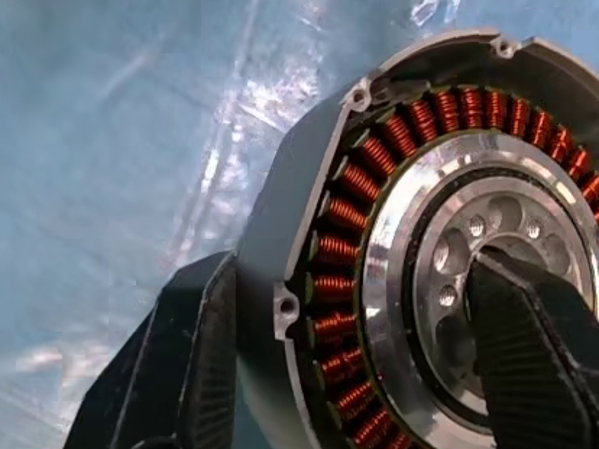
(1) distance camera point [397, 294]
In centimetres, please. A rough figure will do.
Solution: It's about 10 cm away.
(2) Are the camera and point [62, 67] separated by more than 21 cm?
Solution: no
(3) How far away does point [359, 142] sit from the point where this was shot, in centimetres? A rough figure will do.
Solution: I'd estimate 10 cm.
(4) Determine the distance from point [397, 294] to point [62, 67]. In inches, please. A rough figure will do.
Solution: Looks like 3 in.
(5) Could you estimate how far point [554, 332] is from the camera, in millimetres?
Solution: Somewhere near 72 mm.
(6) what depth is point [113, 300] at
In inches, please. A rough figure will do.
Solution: Around 5 in.
